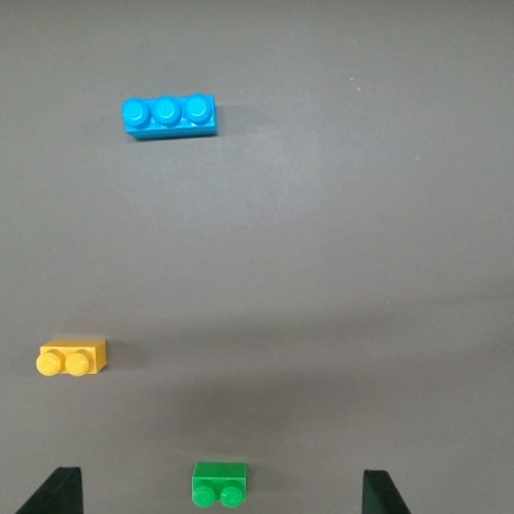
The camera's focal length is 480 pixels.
<question>How far from the camera would you say the yellow block seen at 73,357 is in inches? Roughly is fine. Leave out the unit.</question>
<answer>20</answer>
<question>Would you say the green two-stud brick seen at 220,483 is wider than 1.3 inches? Reply YES or NO.</question>
<answer>YES</answer>
<question>how far away is the blue three-stud brick seen at 171,117 from the camera in this shot
(Unit: inches) Roughly is fine. Leave out the unit.</question>
<answer>19</answer>
